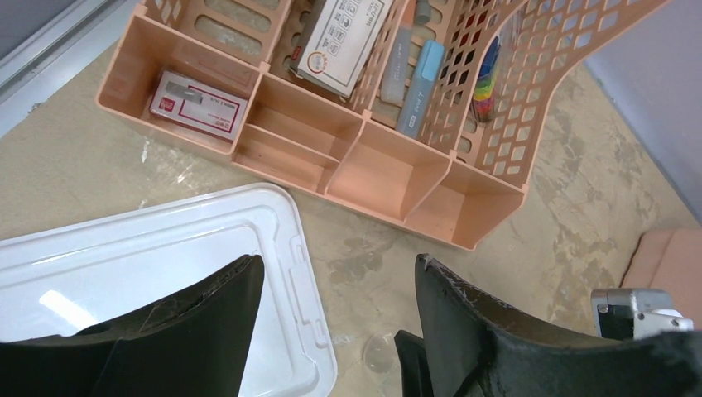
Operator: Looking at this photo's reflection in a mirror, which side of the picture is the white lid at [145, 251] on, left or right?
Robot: right
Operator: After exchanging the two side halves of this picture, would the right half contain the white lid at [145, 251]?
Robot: yes
